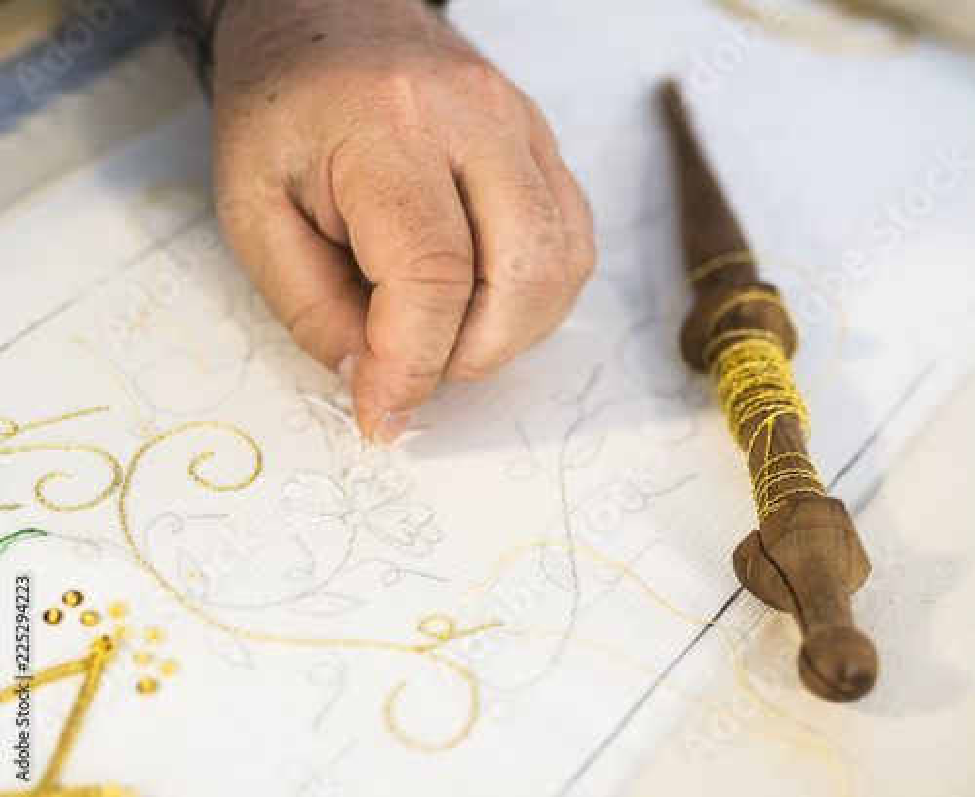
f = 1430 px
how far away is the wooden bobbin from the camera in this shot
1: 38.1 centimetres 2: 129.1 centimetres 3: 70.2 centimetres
1
